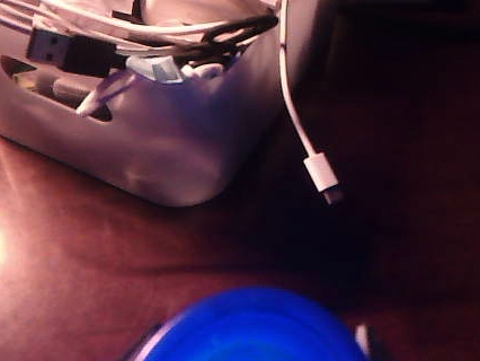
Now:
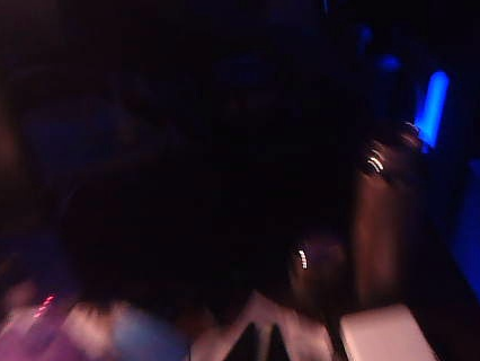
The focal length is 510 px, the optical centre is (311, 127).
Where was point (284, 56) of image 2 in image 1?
out of view
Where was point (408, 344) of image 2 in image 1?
out of view
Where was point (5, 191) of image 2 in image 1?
out of view
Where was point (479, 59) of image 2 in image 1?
out of view
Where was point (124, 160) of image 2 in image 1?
out of view
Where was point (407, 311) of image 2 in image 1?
out of view
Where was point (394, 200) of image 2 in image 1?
out of view
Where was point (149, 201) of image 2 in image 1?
out of view
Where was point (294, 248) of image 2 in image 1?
out of view
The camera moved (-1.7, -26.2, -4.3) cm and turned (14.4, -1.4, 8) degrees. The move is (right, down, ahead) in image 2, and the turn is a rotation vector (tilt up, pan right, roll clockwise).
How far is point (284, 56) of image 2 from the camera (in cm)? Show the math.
In image 1: out of view, so can't triangulate
Depth ~ 80.4 cm
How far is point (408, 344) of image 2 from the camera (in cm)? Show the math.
In image 1: out of view, so can't triangulate
Depth ~ 51.0 cm
